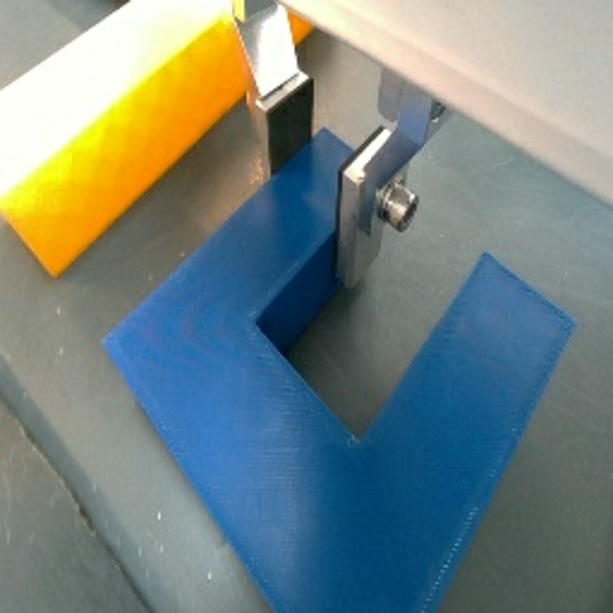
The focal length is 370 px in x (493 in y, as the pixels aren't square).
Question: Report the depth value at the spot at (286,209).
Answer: about 0.146 m

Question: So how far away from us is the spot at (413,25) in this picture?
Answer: about 0.066 m

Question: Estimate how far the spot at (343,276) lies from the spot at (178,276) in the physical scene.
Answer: about 0.063 m

